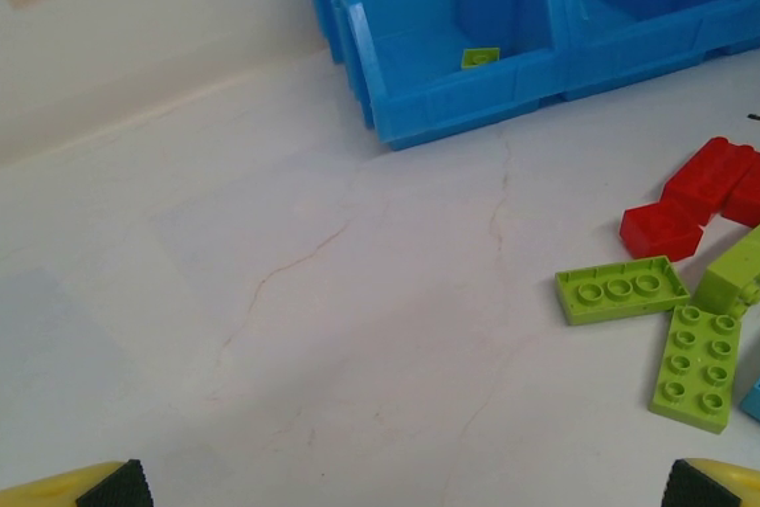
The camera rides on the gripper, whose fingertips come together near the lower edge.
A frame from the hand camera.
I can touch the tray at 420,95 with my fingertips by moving 1.5 cm right, 3.9 cm up and 32.2 cm forward.
